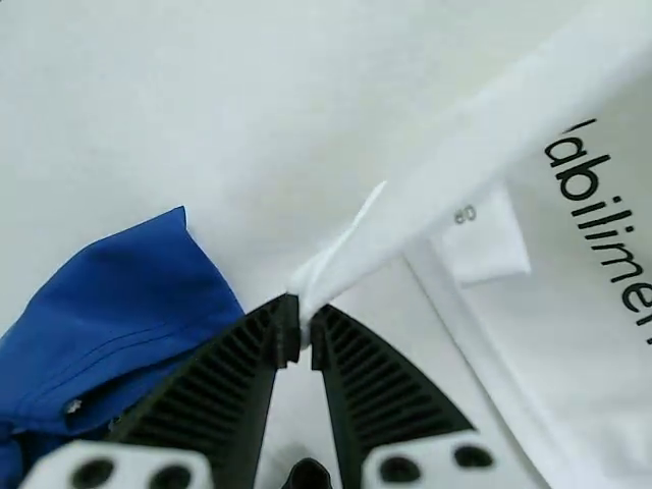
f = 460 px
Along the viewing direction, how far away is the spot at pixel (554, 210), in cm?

19.7 centimetres

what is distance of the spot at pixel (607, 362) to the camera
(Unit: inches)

7.8 inches

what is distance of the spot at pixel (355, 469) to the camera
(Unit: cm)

7.7 centimetres

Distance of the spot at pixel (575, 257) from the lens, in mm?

196 millimetres

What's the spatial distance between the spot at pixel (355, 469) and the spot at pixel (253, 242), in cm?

16.5 centimetres

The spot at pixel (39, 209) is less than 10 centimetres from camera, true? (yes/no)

no

